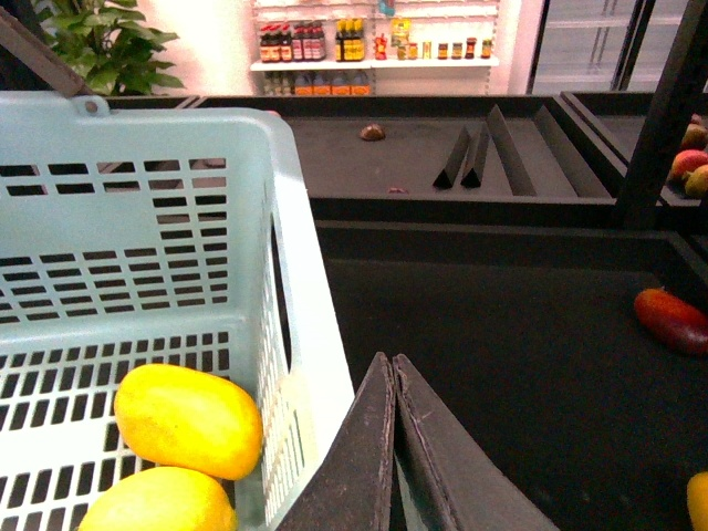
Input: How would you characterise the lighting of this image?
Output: The scene is brightly lit, although the display surface itself is very dark.
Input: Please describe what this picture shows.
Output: The picture shows a pale plastic basket holding yellow fruit beside a mostly empty dark display surface, with a few other fruits at the right and shelves of bottles in the background.
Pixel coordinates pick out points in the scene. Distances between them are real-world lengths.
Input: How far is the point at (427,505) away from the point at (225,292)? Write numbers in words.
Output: thirty-five centimetres
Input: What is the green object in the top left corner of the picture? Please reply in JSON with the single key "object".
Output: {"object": "leafy plant"}
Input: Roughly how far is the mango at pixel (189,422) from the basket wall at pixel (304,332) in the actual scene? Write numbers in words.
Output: sixteen centimetres
